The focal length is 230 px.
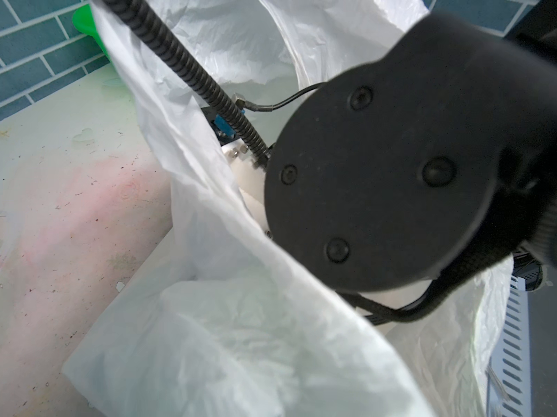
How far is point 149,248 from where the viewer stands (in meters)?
0.302

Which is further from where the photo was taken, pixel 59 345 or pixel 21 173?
pixel 21 173

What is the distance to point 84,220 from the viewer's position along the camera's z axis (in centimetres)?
31.8

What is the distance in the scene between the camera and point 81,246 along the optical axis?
0.972ft

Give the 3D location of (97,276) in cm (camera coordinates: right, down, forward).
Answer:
(-22.3, 7.8, 27.7)

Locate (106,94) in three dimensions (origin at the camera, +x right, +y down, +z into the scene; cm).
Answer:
(-34.4, -21.1, 47.5)

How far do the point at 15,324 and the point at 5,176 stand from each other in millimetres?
232

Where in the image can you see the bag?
(236, 325)

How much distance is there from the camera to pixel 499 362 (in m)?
0.253

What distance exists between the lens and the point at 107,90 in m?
0.483

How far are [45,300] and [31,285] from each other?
0.095 feet

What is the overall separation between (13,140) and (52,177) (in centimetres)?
11.9

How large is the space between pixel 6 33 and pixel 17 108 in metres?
0.115

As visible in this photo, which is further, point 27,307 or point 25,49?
point 25,49

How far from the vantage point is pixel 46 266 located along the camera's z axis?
0.914 feet

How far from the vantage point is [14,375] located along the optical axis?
8.49 inches

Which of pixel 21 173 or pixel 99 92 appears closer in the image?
pixel 21 173

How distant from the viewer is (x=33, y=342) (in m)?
0.233
